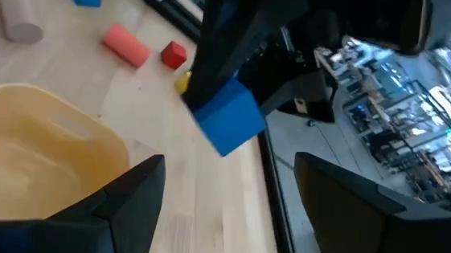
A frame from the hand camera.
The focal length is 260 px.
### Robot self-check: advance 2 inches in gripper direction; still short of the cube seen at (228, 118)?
no

